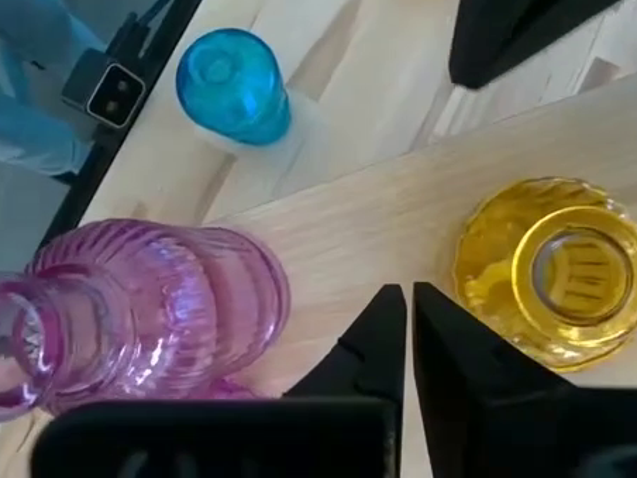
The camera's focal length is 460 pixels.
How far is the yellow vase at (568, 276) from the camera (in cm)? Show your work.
Actual size ≈ 5.2 cm
Edge pixels: (480, 207), (635, 328)
Size in pixels = √((635 − 480)² + (328 − 207)²) = 197 px
Distance = focal length × actual size ÷ size in pixels = 460 × 5.2 ÷ 197 = 12.1 cm
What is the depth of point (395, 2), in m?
0.378
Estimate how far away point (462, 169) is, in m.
0.216
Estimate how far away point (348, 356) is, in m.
0.069
